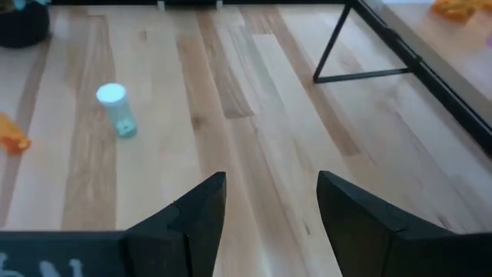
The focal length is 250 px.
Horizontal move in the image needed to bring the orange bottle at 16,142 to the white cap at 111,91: right.
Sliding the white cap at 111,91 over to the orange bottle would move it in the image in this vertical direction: down.
